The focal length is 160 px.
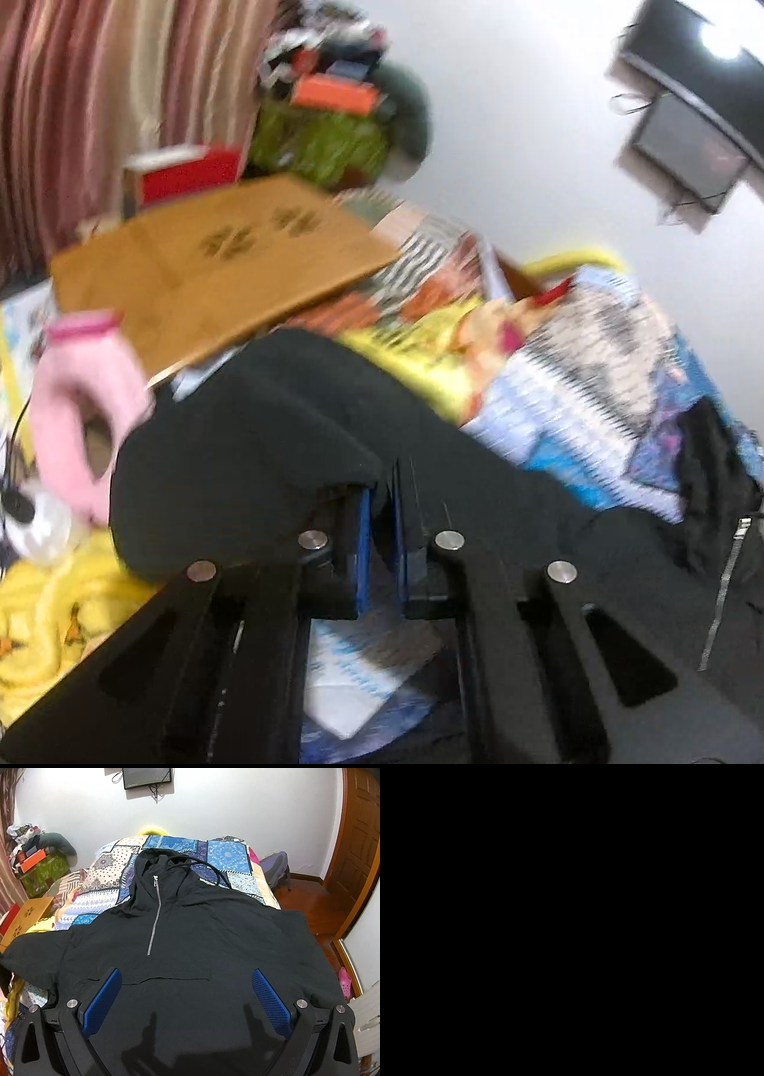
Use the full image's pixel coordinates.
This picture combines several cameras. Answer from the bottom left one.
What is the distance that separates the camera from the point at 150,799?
102.4 centimetres

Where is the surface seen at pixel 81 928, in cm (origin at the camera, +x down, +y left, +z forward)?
(1.7, 30.0, 36.9)

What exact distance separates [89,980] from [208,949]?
0.753 feet

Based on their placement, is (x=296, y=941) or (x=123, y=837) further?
(x=123, y=837)

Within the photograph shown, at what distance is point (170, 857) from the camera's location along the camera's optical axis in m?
0.411

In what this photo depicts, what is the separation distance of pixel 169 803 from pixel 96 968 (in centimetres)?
136.6

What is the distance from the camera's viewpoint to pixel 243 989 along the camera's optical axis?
0.178m

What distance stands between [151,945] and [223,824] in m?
1.377

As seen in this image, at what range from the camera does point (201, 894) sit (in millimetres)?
334

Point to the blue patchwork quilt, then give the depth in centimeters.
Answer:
[216, 855], 64.7 centimeters

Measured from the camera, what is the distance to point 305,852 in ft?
4.486

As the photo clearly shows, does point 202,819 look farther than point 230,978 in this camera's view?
Yes

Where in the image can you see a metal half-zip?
(155, 922)

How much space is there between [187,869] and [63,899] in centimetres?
84.1

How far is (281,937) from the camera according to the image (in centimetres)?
24.4

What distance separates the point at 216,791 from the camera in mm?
1002

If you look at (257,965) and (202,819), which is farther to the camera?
(202,819)

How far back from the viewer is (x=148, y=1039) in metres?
0.149

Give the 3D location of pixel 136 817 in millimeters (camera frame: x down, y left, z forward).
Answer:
(-934, 467, 1133)
